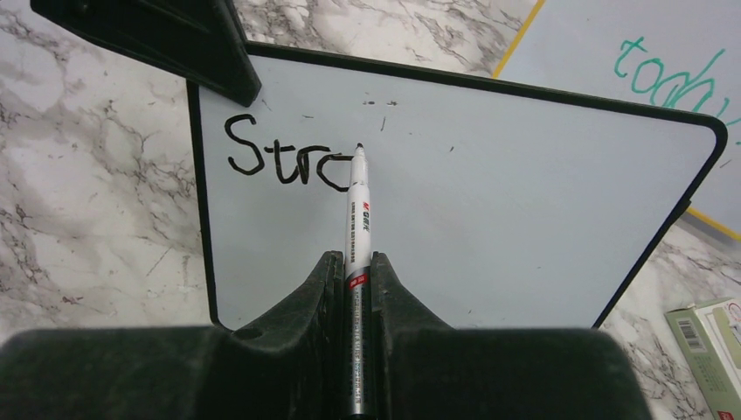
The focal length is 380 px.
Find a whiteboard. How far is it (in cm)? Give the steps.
Pixel: (531, 188)
Edge pixels: (198, 186), (697, 183)
Apparent span = sqrt((697 - 198)^2 + (186 - 183)^2) = 499 px
True span ≈ 30.5 cm
Distance from the camera = focal length * true span / apparent span = 380 * 30.5 / 499 = 23.2 cm
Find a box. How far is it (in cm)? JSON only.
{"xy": [706, 324], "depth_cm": 34.9}
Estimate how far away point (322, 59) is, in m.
0.187
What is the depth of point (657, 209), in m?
0.244
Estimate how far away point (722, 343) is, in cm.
34.5
